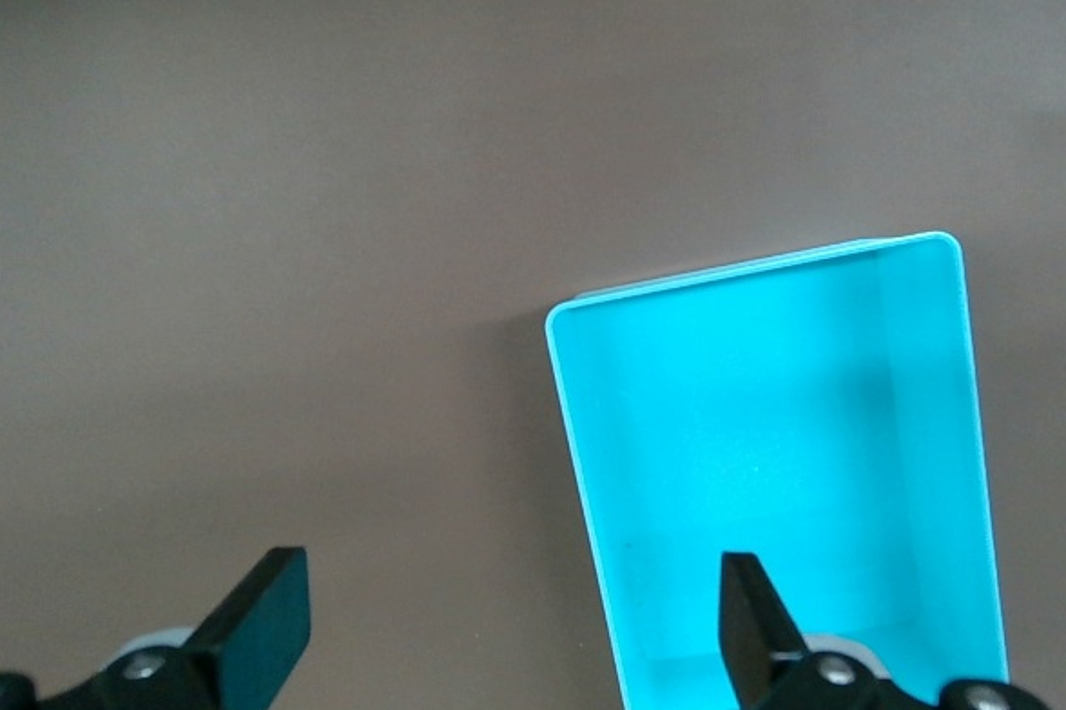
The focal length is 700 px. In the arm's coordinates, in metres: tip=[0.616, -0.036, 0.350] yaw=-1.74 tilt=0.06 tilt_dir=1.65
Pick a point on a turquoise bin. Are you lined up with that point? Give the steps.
Turquoise bin: pixel (773, 408)
Going straight down, the gripper lands at: (573, 336)
Error right in the image ≈ 0.144 m
Error up in the image ≈ -0.060 m
Image right, in the arm's axes = (cos(yaw), sin(yaw)) = (cos(-1.74), sin(-1.74)) = (-0.168, -0.986)
Image up, in the arm's axes = (-sin(yaw), cos(yaw)) = (0.986, -0.168)
Move = error right × image right + error up × image up = 0.144 × (-0.168, -0.986) + (-0.060) × (0.986, -0.168) = (-0.083, -0.132) m
Goal = tip + move = (0.616, -0.036) + (-0.083, -0.132) = (0.533, -0.168) m
Length of the move = √((-0.083)² + (-0.132)²) = 0.156 m
Lined up (within 0.02 m)? 0.156 ≥ 0.02, so no
